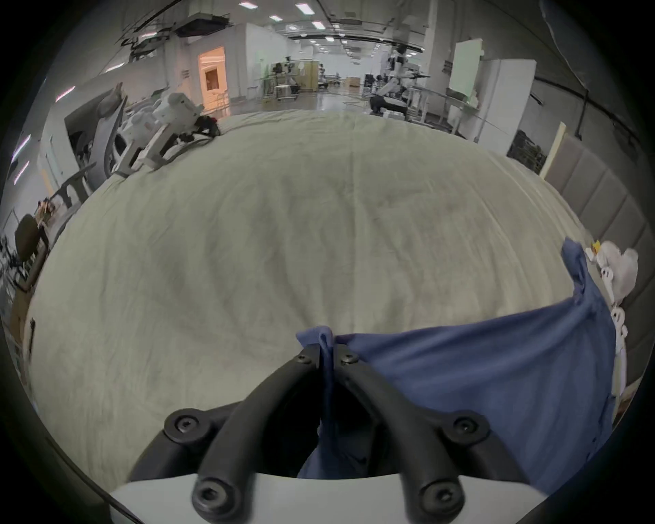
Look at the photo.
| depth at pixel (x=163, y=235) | 6.4 inches |
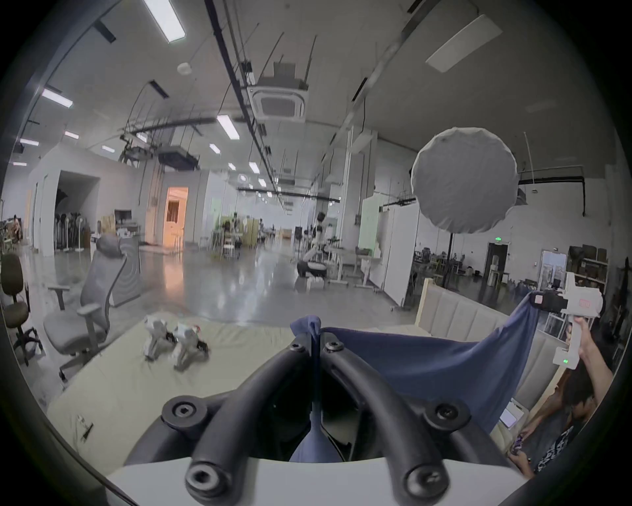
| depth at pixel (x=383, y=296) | 139.0 inches |
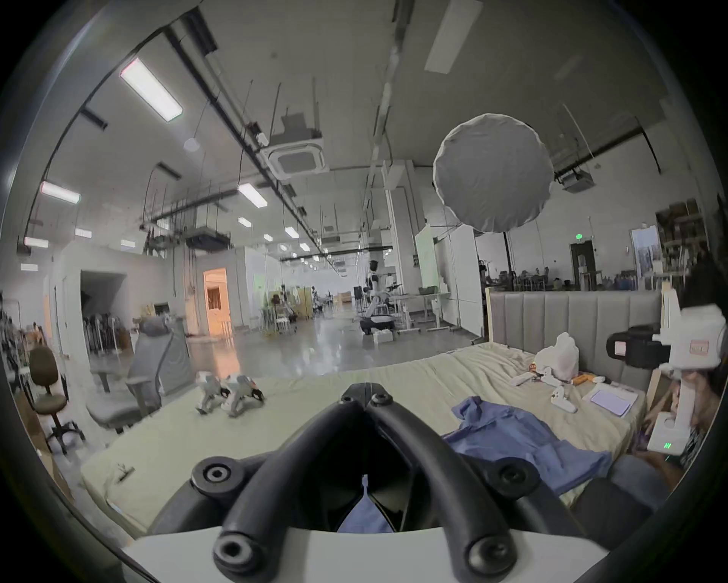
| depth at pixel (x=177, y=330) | 76.8 inches |
